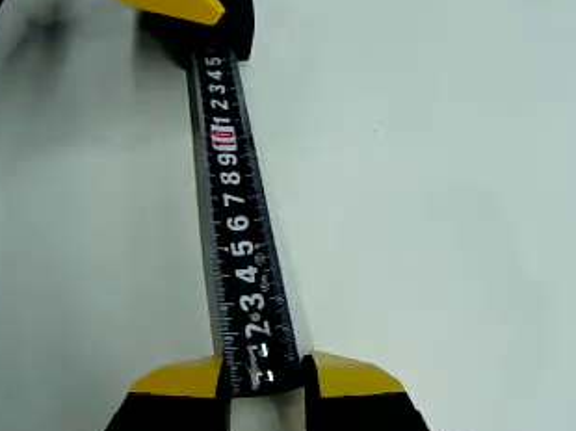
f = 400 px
Operator: The black tape measure: how wide in centimeters?
Robot: 2.4 centimetres
Operator: How far back from the lens is the black tape measure in centimeters?
Robot: 12.5 centimetres
